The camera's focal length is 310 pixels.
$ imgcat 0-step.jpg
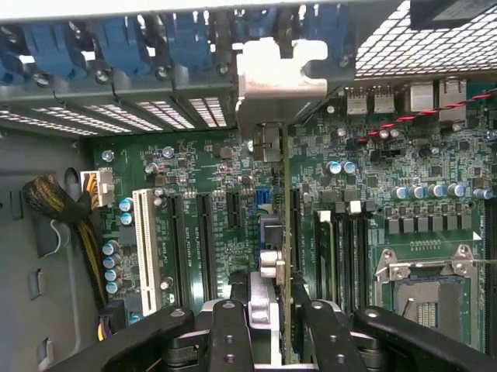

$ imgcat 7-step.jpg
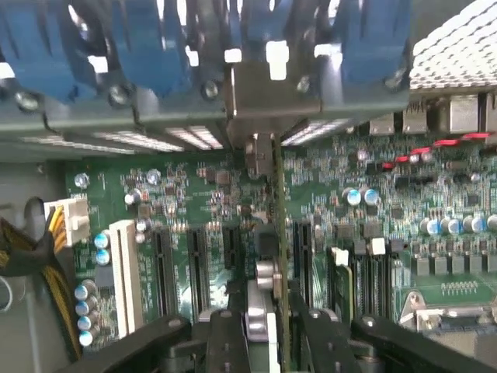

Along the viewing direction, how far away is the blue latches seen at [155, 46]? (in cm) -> 5.5 centimeters
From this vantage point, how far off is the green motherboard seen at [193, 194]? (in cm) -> 17.7 centimeters
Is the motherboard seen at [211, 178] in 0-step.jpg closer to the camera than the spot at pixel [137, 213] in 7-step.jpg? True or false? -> False
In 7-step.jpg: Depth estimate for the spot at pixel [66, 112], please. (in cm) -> 6.7 centimeters
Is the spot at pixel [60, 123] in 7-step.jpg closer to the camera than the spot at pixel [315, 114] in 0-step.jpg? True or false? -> True
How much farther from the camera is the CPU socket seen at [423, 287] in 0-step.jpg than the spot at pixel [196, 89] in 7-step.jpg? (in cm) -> 15.0 centimeters
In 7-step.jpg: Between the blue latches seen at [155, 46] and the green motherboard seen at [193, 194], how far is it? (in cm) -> 12.6 centimeters
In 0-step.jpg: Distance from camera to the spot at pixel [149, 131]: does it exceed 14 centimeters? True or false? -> True
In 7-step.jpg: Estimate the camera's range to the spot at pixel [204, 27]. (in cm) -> 6.3 centimeters
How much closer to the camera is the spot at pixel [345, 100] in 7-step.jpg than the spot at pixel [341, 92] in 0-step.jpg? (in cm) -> 11.8 centimeters
